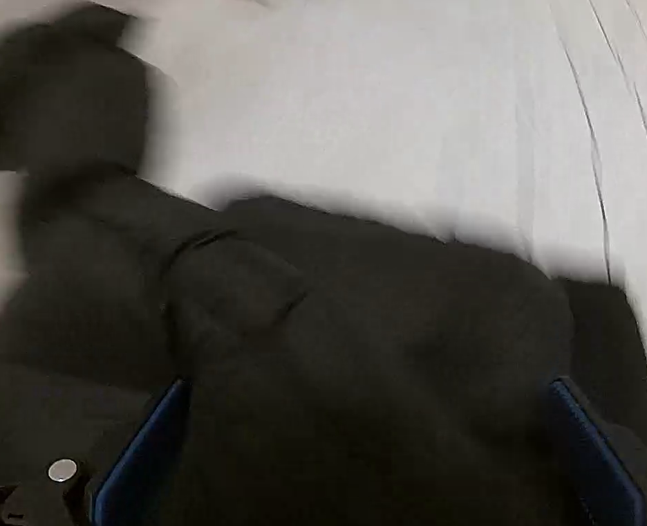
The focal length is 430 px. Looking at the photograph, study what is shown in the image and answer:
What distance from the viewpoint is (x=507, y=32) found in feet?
1.479

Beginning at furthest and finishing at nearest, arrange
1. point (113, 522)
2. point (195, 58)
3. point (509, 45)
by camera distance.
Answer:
1. point (195, 58)
2. point (509, 45)
3. point (113, 522)

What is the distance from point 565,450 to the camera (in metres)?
0.089

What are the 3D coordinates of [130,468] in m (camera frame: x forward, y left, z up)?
(0.077, 0.042, -0.043)

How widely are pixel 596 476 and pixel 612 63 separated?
1.529 feet

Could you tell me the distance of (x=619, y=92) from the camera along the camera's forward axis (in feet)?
1.082

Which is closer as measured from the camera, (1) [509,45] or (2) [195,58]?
(1) [509,45]

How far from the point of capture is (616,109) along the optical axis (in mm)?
322

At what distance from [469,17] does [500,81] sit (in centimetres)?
15.9

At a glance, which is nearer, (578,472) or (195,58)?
(578,472)

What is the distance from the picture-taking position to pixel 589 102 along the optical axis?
344 mm

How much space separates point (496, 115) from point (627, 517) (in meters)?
0.404

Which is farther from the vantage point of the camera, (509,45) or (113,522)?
(509,45)

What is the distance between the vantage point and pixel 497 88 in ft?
1.340

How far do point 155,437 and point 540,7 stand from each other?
62.8 centimetres

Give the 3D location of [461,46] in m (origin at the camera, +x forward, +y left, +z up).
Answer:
(0.466, -0.166, 0.271)

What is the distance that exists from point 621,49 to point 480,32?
0.184 meters

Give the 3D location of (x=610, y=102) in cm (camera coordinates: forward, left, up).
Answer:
(33.1, -27.6, 16.0)

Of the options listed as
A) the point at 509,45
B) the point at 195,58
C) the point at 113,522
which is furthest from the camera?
the point at 195,58

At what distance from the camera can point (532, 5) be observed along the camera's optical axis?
0.465m

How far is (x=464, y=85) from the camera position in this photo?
42.7cm

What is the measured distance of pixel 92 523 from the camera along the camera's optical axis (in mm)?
60

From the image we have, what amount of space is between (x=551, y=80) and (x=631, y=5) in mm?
245
